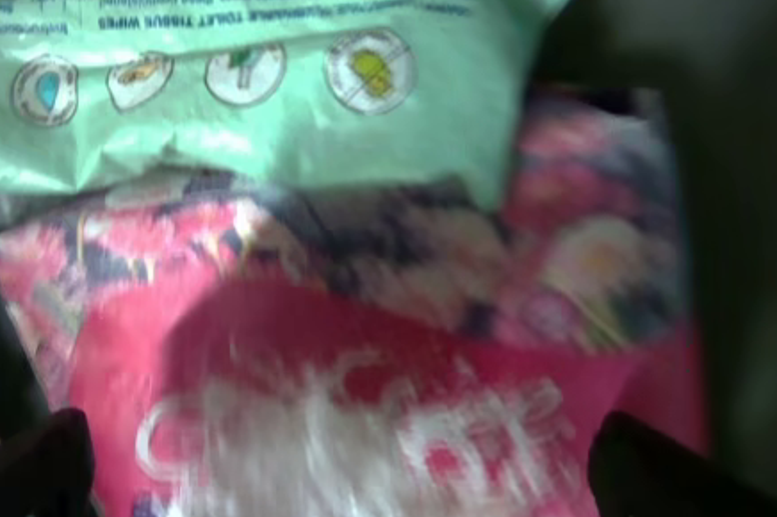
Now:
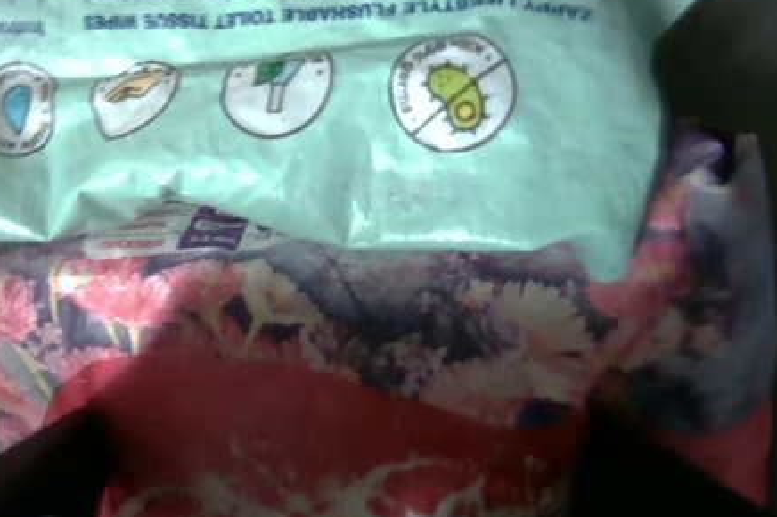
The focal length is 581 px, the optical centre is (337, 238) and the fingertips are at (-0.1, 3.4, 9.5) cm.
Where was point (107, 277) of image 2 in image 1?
[126, 220]
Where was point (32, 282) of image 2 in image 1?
[63, 231]
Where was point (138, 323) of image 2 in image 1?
[152, 256]
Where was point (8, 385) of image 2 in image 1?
[46, 320]
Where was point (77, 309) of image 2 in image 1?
[101, 249]
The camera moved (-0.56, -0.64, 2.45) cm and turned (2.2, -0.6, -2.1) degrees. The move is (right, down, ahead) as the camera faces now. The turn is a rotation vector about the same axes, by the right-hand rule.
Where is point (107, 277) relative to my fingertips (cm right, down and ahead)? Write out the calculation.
Same point in image 1: (126, 220)
Lens distortion: small
Without the rotation = (126, 220) rotated by (-2.2, 0.6, 2.1) degrees = (133, 235)
Parallax in y = 235 − 277 = -42 px
Pixels from centre = 235 − 238 = -3 px
Depth = (focal length × move down − pixels from centre × move ahead) / parallax = (581 × (-0.64) − (-3) × 2.45) / (-42) = (-371.84 − (-7.35)) / (-42) = -364.49 / (-42) = 8.7 cm
Right of the camera = (x − centre x) × depth / focal length = (107 − 337) × 8.7 / 581 = -3.4 cm
Down from the camera = (y − centre y) × depth / focal length = (277 − 238) × 8.7 / 581 = 0.6 cm
Offset = (right, down, depth) − fingertips = (-3.4, 0.6, 8.7) − (-0.1, 3.4, 9.5) = (-3.3, -2.8, -0.8) cm
If I closed now, would that point be between the fingertips? no
